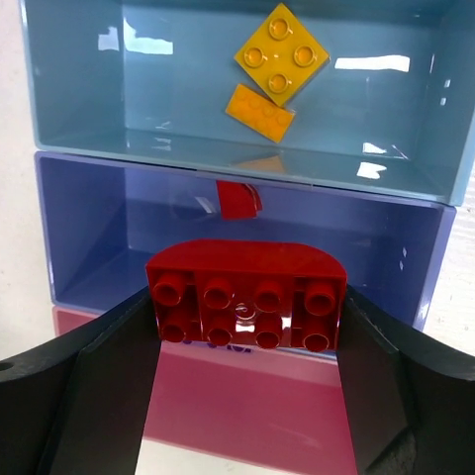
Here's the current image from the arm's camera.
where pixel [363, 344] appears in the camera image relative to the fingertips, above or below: below
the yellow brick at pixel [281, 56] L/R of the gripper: right
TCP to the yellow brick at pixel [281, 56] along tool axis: 9 centimeters
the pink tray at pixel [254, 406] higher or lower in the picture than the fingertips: lower
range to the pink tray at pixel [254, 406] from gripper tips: 12 centimeters
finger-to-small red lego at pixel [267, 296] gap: 3 centimeters
